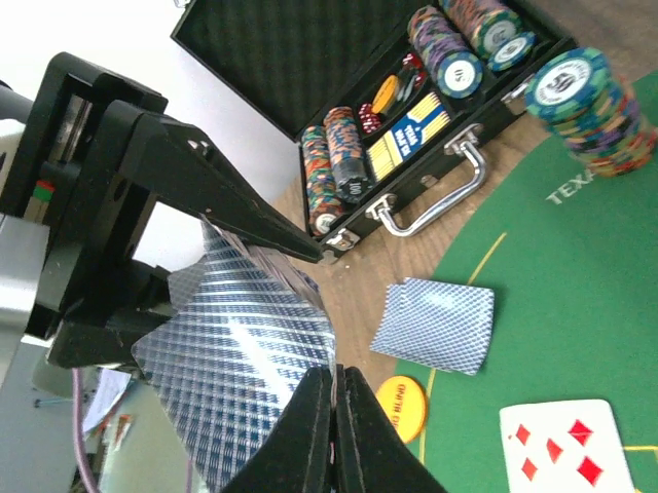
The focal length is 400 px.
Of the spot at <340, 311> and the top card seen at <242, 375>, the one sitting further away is the spot at <340, 311>.
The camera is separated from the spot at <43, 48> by 50.7 centimetres.
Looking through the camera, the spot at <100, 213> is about 12.4 centimetres away.
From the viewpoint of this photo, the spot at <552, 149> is 29.3 centimetres away.
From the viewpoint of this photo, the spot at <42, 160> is 11.9 centimetres away.
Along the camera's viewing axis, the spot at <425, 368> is 30.3 centimetres out.
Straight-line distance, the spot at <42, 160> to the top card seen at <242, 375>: 8.7 centimetres.
